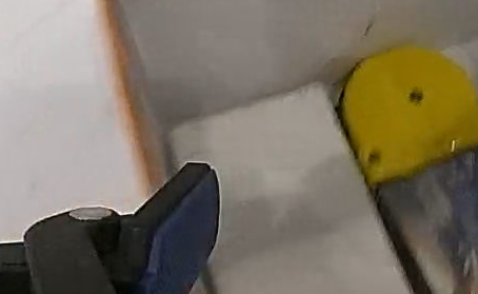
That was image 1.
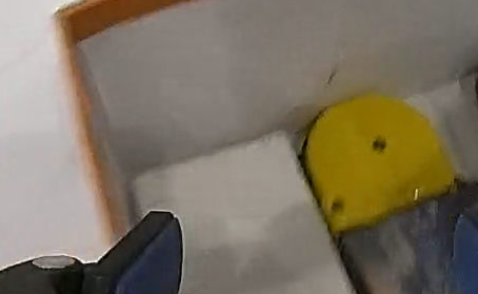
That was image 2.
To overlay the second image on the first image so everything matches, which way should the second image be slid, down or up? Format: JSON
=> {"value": "up"}
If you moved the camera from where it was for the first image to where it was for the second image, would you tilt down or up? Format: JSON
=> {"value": "up"}
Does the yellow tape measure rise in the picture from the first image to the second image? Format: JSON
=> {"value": "no"}
